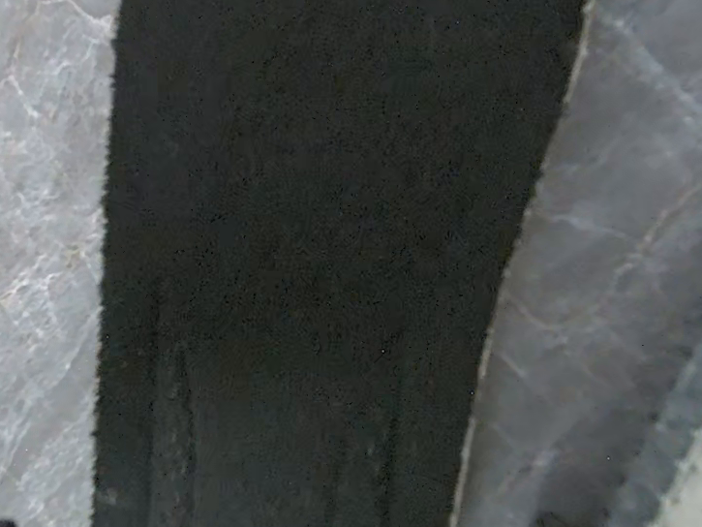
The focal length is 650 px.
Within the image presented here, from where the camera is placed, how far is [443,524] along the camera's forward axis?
10.7 cm

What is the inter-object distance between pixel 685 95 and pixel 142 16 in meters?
0.088

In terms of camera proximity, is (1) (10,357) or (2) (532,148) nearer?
(2) (532,148)

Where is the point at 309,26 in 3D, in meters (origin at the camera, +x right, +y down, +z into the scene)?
(-0.007, -0.035, 0.102)

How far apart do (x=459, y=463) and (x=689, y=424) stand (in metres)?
0.031

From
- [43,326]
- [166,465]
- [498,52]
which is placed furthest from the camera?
[43,326]

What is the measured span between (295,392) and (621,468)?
0.048m

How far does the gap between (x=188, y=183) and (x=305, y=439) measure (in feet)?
0.148

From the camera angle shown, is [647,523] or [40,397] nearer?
[647,523]

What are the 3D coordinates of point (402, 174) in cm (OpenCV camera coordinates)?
(0.7, -1.3, 10.1)

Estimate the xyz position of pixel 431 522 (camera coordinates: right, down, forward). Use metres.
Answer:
(0.011, 0.036, 0.108)

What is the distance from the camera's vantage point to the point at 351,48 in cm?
10.0

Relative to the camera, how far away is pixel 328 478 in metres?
0.110

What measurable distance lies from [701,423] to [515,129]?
0.043 m

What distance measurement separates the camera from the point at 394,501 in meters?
0.108

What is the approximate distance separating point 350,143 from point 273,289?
26 mm

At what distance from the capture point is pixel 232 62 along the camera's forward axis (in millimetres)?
107

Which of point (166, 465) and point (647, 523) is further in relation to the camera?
point (166, 465)

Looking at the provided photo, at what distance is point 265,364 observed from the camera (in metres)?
0.111

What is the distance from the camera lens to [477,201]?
3.95 inches

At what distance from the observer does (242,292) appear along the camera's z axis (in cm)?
11.1

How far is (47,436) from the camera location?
14.4cm

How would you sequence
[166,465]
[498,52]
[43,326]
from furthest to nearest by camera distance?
[43,326], [166,465], [498,52]
